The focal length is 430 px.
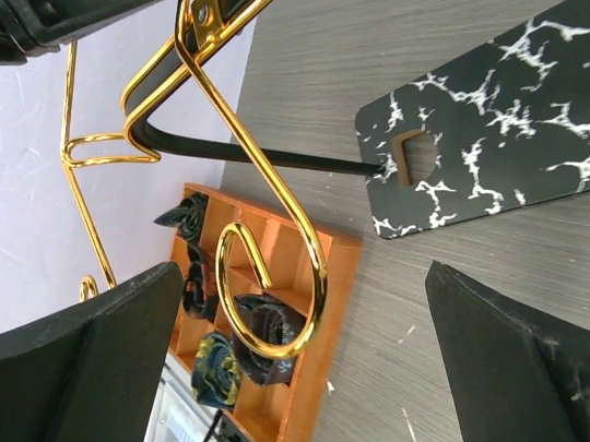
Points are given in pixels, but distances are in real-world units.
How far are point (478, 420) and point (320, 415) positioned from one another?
41.4cm

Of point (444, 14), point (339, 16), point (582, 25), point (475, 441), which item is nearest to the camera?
point (475, 441)

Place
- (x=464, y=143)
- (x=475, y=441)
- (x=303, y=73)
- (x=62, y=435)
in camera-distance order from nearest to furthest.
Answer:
(x=62, y=435)
(x=475, y=441)
(x=464, y=143)
(x=303, y=73)

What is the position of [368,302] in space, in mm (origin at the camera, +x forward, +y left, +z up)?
(450, -78, -86)

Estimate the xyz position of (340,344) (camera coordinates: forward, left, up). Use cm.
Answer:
(47.2, -5.0, -13.7)

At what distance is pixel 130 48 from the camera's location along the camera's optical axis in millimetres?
625

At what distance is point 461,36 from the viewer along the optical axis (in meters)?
0.401

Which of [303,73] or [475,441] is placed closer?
[475,441]

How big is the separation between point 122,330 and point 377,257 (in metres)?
0.365

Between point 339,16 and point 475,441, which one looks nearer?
point 475,441

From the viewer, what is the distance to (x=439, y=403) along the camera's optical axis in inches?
14.83

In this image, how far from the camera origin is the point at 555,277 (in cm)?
31.7

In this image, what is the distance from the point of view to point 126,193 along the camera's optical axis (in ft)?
2.196

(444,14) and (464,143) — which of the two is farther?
(444,14)

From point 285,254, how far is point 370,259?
11.2 cm

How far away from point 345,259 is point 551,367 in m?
0.380

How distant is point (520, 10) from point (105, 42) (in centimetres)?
52.3

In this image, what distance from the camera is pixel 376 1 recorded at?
488 mm

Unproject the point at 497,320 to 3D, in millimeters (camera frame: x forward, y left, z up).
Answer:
(94, -45, -22)

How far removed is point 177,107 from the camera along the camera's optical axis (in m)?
0.687

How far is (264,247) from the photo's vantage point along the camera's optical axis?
58.7cm

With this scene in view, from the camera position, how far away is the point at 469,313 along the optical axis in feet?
0.365

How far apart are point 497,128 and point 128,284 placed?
320 millimetres
